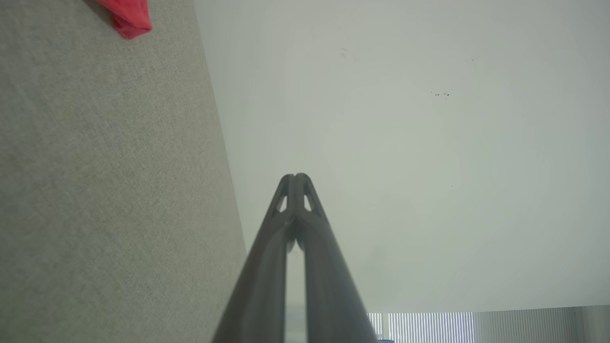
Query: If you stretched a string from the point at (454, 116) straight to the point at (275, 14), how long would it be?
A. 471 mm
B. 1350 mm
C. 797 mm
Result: A
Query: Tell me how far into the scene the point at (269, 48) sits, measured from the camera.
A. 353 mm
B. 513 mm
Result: B
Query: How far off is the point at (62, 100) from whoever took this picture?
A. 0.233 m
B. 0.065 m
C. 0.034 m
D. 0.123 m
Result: D
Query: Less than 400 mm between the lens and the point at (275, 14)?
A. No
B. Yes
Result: A
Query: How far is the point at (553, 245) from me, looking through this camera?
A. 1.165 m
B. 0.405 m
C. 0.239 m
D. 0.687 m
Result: D
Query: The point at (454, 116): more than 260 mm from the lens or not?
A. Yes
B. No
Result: A
